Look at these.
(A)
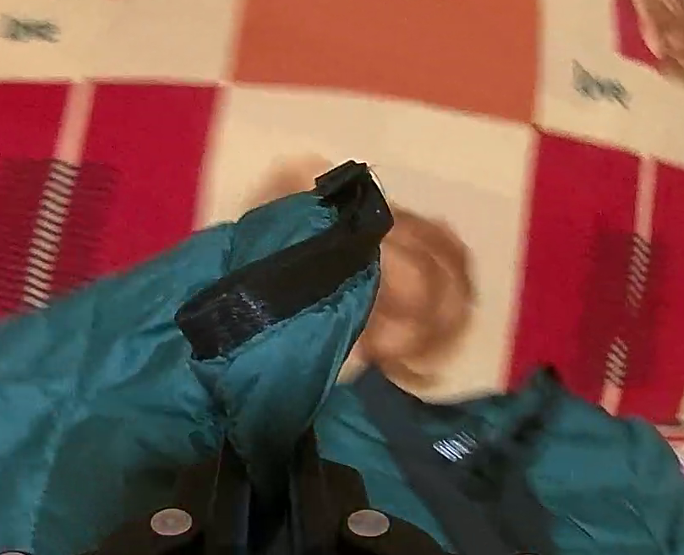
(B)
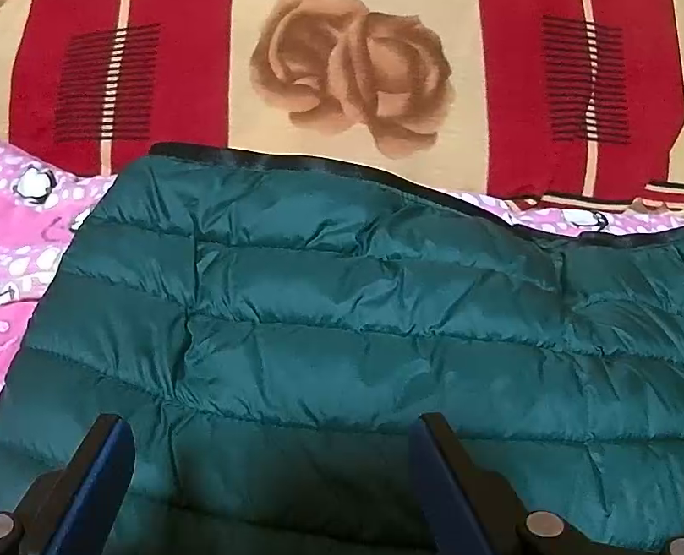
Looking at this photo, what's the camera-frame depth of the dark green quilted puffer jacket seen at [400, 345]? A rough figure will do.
19 centimeters
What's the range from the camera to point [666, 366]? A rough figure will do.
20 centimeters
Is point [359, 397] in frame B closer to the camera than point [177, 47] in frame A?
yes
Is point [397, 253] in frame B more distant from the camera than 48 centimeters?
no
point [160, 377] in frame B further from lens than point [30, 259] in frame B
no
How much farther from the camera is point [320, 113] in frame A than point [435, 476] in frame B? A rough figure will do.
29 centimeters
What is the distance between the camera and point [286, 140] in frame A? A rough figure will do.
39 centimeters
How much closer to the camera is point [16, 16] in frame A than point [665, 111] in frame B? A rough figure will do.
13 centimeters
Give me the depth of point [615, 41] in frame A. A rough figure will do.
40 centimeters
